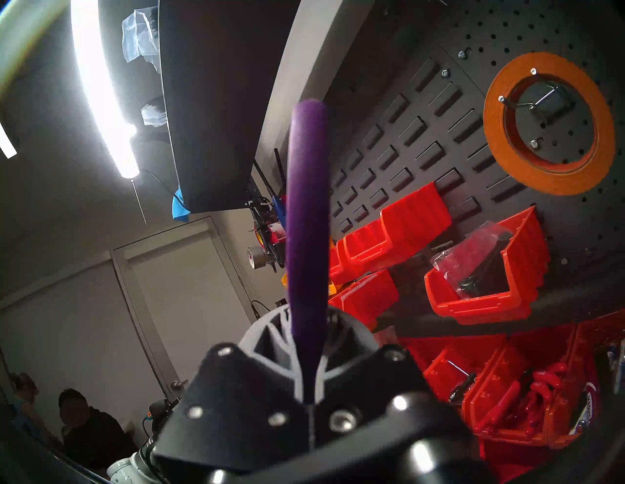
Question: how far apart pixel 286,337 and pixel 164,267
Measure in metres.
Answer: about 2.674 m

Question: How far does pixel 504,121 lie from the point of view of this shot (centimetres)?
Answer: about 16.9 cm

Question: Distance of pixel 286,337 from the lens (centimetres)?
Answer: about 8.9 cm

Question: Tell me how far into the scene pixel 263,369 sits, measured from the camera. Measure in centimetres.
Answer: about 7.0 cm

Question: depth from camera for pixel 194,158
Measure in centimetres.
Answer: about 74.7 cm

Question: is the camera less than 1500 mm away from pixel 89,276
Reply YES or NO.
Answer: NO

